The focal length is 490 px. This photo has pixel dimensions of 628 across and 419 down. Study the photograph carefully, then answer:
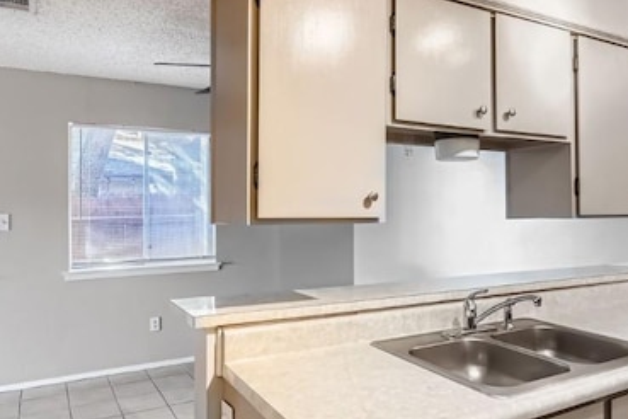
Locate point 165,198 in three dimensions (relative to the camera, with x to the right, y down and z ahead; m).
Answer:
(-1.32, -0.10, 4.34)

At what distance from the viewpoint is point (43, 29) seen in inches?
113

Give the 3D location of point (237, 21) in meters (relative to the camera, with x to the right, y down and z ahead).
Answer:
(-0.23, -0.55, 1.45)

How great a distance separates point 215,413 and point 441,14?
1489 millimetres

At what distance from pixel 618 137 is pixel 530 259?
103 cm

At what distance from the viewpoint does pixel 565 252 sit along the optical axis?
293 centimetres

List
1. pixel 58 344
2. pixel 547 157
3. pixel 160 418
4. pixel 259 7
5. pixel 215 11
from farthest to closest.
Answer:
1. pixel 58 344
2. pixel 160 418
3. pixel 547 157
4. pixel 215 11
5. pixel 259 7

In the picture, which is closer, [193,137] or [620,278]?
[620,278]

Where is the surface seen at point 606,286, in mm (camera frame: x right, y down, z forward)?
(1404, 372, 2423)

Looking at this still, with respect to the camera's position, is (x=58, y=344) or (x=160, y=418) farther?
(x=58, y=344)

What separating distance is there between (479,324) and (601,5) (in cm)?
142

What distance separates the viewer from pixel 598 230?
9.34 ft

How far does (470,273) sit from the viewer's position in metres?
3.33

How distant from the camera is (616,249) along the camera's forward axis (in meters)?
2.82

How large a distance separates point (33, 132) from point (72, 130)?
0.28 meters

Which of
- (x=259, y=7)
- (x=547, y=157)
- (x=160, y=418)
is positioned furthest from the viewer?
(x=160, y=418)

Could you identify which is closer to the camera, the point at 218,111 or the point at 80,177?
the point at 218,111

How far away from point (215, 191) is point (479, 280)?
1.25 metres

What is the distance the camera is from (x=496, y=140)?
6.62ft

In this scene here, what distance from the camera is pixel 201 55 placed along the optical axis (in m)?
3.39

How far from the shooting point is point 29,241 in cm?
373

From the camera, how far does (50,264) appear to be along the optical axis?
12.5 ft

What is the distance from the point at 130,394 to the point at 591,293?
3099 millimetres
